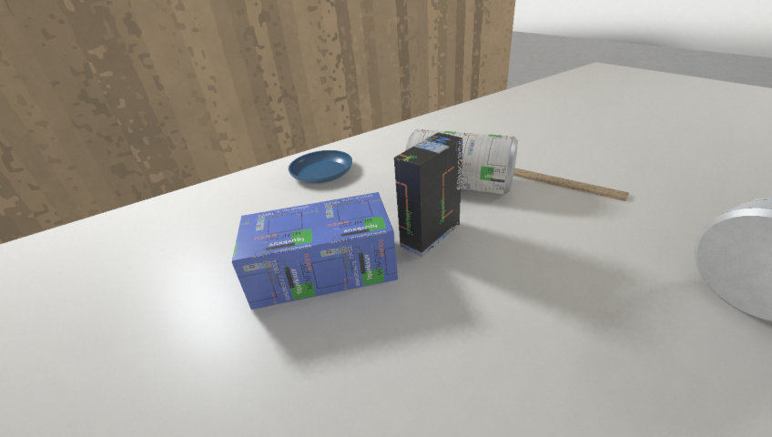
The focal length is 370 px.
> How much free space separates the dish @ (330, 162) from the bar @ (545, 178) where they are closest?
about 16.4 centimeters
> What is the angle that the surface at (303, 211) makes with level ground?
about 0°
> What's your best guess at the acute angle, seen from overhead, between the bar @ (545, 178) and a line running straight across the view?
about 36°
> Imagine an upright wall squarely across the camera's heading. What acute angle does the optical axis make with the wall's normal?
about 34°
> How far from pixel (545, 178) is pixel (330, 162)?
about 29.0 centimeters
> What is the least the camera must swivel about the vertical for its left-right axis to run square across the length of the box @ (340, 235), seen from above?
about 81°
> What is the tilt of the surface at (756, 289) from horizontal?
about 90°
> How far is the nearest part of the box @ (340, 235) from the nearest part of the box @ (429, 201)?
about 1.3 centimeters
